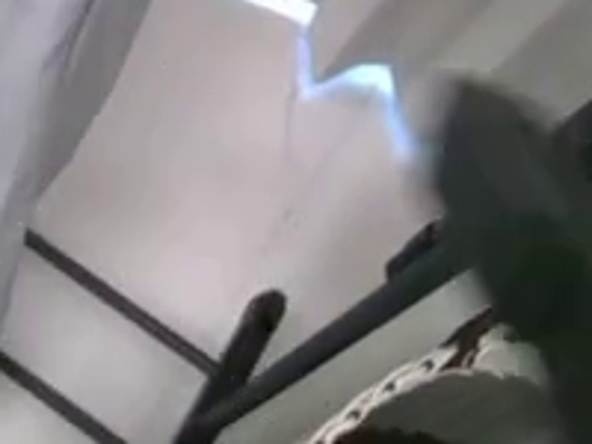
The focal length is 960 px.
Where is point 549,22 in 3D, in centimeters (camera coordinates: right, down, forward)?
(28.7, -23.7, 120.1)

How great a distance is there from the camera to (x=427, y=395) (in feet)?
3.08

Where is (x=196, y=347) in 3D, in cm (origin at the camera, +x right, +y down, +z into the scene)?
(-11.7, 14.5, 112.8)

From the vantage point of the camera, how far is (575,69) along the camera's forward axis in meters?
1.27

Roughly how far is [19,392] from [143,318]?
0.17m

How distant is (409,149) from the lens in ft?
4.61

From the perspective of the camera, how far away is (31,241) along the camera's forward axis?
1.09 m

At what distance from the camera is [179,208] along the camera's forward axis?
1.21 metres

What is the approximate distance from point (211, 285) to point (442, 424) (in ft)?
1.02

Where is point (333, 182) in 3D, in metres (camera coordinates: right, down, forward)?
(0.044, -0.055, 1.331)

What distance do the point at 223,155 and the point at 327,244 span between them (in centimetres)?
17.4

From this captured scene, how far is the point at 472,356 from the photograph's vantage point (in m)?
0.75

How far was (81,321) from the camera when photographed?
1.08 meters

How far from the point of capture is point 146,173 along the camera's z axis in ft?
3.97

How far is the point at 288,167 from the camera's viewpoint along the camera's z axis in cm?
131.2

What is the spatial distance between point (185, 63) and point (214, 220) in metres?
0.24
